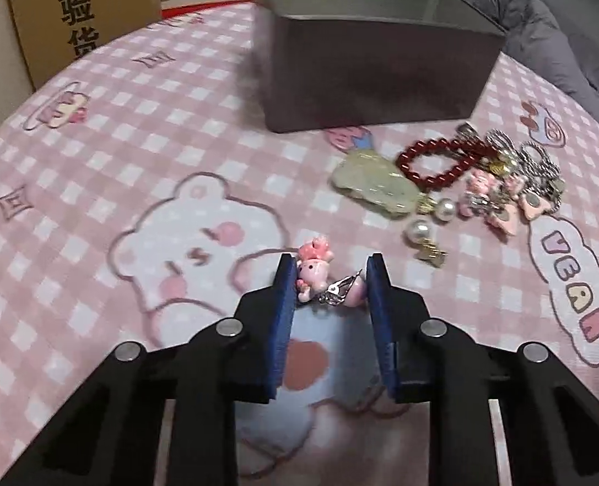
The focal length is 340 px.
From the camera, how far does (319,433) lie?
10.5cm

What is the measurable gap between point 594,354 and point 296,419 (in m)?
0.145

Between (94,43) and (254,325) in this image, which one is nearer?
(254,325)

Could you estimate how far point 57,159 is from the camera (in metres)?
0.153

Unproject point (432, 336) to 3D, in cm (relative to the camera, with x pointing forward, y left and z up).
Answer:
(7.7, -3.2, -2.4)

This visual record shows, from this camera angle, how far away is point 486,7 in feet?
2.688

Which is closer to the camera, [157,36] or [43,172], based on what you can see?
[43,172]

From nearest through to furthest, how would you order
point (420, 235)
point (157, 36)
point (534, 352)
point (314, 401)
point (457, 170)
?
point (534, 352), point (314, 401), point (420, 235), point (457, 170), point (157, 36)

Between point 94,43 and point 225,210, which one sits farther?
point 94,43

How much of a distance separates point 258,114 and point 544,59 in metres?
0.840

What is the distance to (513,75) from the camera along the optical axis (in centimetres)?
24.9

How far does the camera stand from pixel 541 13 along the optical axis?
0.646 meters

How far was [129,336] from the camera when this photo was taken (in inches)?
4.54

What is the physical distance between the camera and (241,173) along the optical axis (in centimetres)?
16.1

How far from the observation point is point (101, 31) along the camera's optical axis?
703mm

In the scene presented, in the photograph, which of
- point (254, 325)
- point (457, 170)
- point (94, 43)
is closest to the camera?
point (254, 325)

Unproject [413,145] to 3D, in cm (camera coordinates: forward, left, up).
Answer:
(17.5, -6.3, 5.3)

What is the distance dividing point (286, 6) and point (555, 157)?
22.4 centimetres

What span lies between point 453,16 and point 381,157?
135 millimetres

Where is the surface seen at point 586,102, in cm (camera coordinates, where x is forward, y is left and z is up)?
(49.8, -62.8, 27.8)

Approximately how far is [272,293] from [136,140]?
0.405 ft

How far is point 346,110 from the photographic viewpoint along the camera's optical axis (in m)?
0.173

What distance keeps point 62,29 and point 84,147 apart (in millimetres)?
897
